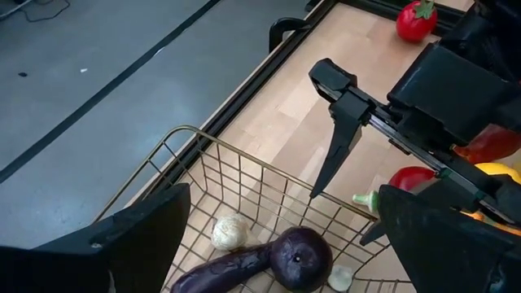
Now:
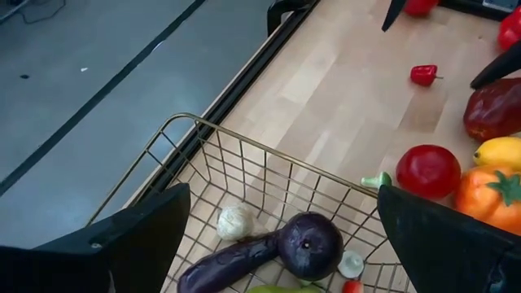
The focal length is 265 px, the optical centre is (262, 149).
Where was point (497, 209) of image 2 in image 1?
hidden
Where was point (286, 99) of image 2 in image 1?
[284, 115]
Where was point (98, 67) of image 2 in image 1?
[98, 68]
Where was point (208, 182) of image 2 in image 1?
[205, 192]
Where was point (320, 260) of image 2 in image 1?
[310, 273]
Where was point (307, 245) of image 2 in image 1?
[298, 258]
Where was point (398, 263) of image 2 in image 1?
[384, 279]
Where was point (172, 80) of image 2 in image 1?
[171, 85]
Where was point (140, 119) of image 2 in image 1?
[137, 122]
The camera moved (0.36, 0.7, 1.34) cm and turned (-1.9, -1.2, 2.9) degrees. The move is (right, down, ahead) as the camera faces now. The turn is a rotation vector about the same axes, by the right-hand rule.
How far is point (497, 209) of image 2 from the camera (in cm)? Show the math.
Same point in image 1: hidden, so can't triangulate
Estimated depth ≈ 28.1 cm
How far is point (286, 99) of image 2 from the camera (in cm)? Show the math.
Same point in image 1: (284, 115)
Lens distortion: small
Corrected for the turn = (284, 115) rotated by (1.9, 1.2, -2.9) degrees = (288, 105)
Disparity in y = 105 - 99 = 6 px, too small to triangulate
Estimated depth ≈ 43.8 cm
